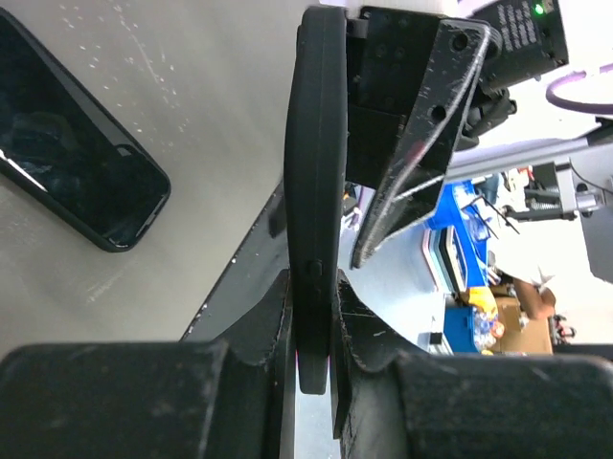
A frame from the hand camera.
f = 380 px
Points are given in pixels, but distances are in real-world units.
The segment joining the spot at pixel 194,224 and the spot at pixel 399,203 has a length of 19.3 centimetres.
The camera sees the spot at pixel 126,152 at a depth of 26.2 centimetres.
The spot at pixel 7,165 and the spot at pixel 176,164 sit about 12.4 centimetres from each other.
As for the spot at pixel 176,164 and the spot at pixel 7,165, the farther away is the spot at pixel 176,164.
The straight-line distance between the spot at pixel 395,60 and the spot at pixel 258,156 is 23.4 centimetres.
